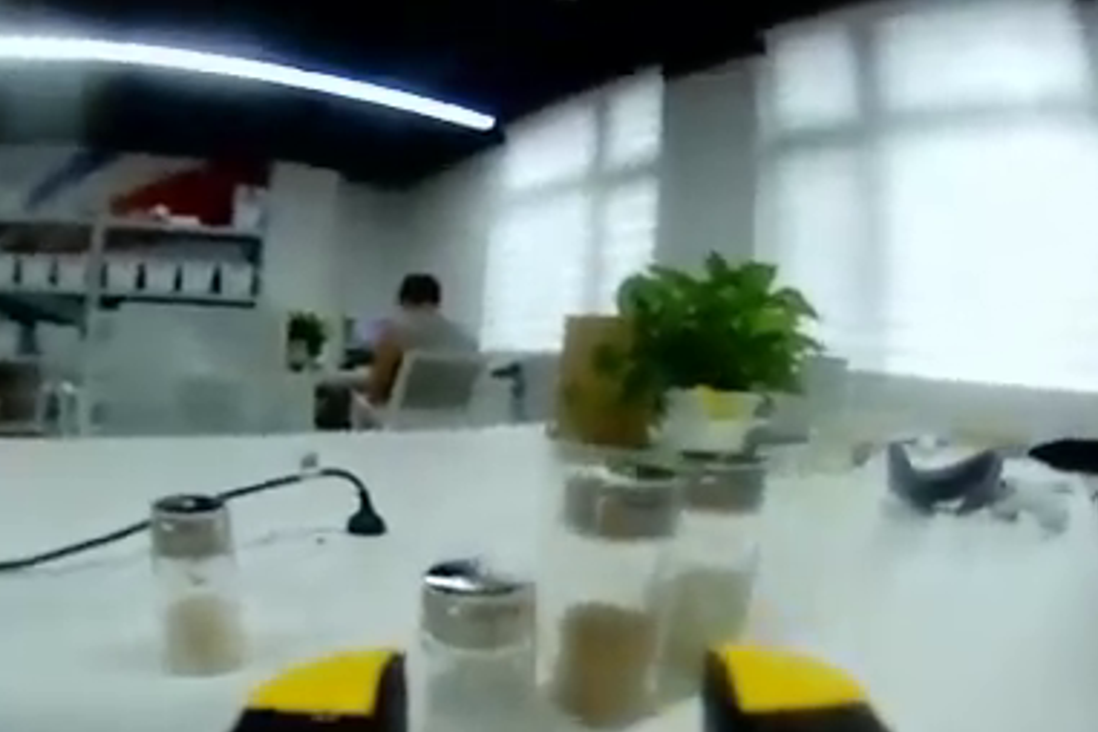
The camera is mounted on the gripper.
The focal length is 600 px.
the potted plant seen at x=724, y=341 width (real): 33.0 cm
the potted plant seen at x=724, y=341 camera depth: 97.4 cm
